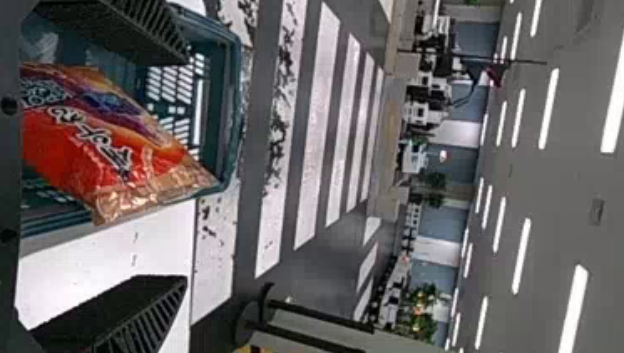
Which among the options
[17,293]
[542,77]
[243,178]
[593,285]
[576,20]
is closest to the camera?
[17,293]

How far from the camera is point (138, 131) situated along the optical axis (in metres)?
0.357

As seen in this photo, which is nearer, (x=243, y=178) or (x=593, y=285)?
(x=243, y=178)

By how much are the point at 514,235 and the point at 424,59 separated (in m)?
4.372

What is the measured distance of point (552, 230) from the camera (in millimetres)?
4518

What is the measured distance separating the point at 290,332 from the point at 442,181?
1160.0 cm

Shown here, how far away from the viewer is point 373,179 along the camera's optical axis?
662.2 centimetres

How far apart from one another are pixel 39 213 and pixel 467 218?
14163 mm

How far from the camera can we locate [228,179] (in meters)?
0.485

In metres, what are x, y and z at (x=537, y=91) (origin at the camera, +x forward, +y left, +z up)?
(6.323, -4.065, 1.539)

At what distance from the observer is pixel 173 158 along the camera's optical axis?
1.204 feet

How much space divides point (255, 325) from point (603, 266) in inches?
119.92

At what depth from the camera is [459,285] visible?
12599 mm

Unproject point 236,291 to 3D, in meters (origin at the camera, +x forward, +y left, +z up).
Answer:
(2.466, 0.504, -0.777)

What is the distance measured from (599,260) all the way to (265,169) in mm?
3106

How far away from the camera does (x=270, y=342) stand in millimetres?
2676

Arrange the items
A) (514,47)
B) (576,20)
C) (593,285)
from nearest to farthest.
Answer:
(593,285)
(576,20)
(514,47)

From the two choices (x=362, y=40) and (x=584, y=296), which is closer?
(x=584, y=296)

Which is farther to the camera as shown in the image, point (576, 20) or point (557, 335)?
point (576, 20)

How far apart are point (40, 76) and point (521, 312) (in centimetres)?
632.9

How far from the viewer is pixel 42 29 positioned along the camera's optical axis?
389mm

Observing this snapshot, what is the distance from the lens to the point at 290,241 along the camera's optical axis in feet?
10.634

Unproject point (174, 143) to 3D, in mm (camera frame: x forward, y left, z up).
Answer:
(395, 148, 36)
